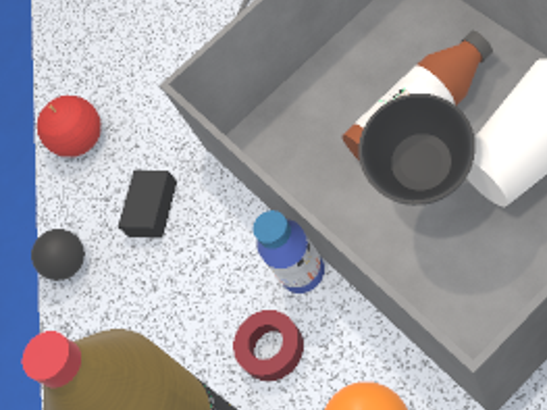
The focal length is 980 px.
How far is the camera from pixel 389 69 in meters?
0.979

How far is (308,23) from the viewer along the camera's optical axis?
982 mm

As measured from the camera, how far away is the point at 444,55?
90.5cm

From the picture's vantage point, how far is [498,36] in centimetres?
95.8

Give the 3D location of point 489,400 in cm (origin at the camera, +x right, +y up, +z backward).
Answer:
(17.1, -15.4, -76.4)

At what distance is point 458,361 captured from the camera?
0.710 meters

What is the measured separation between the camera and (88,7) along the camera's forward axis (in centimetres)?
115.3

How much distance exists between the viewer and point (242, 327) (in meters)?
0.883

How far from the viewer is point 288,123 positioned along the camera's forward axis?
0.988 meters

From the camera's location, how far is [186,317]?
927 millimetres
